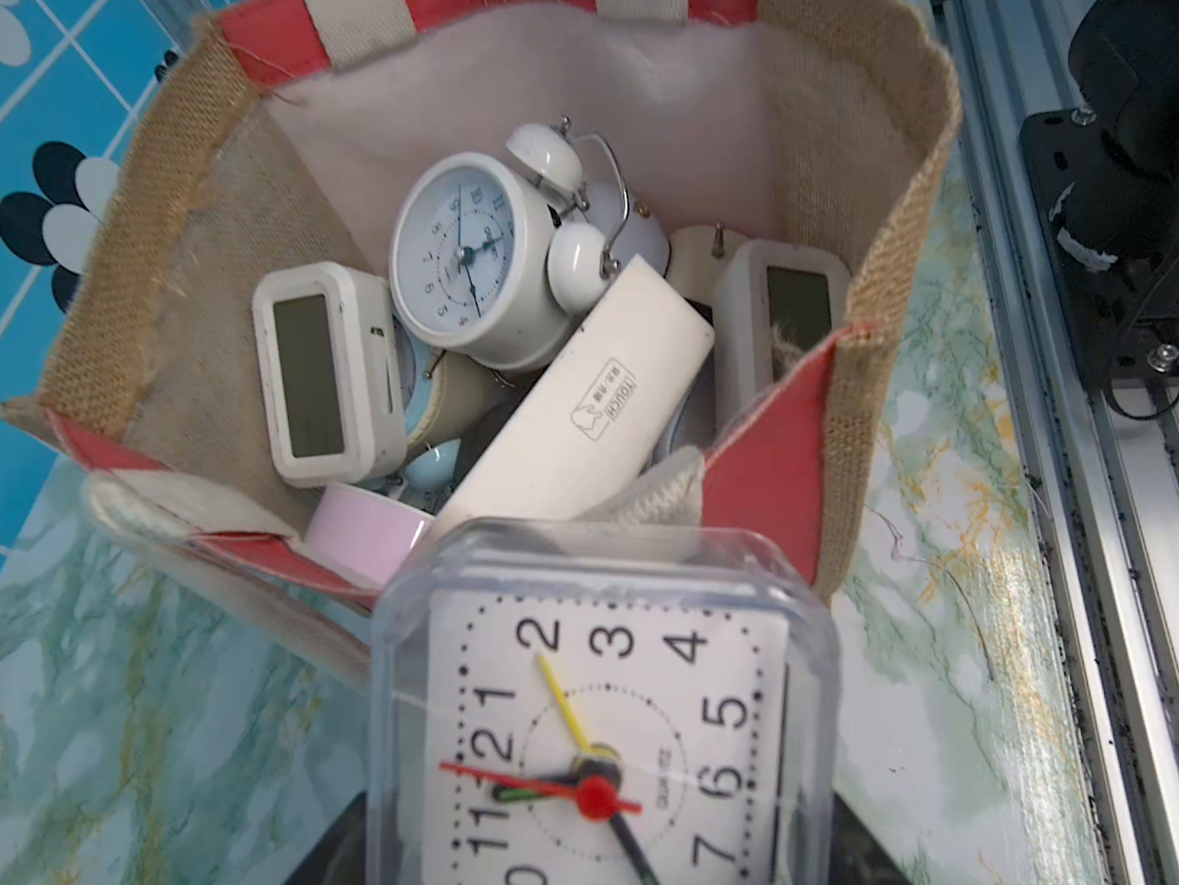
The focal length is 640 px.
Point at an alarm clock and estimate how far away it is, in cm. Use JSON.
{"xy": [606, 682], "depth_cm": 7.9}
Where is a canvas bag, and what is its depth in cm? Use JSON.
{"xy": [764, 81], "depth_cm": 24.2}
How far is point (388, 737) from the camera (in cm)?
8.1
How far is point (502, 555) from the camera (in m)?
0.082
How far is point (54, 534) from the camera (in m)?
0.488
